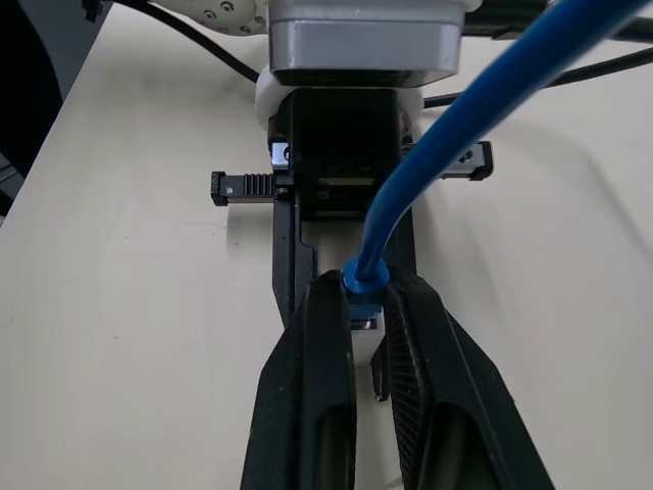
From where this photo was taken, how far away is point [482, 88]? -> 5.1cm
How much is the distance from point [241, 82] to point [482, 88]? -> 20.1cm
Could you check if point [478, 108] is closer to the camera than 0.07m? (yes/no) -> yes
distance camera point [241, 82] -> 22.6cm
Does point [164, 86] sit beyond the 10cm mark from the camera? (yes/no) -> yes
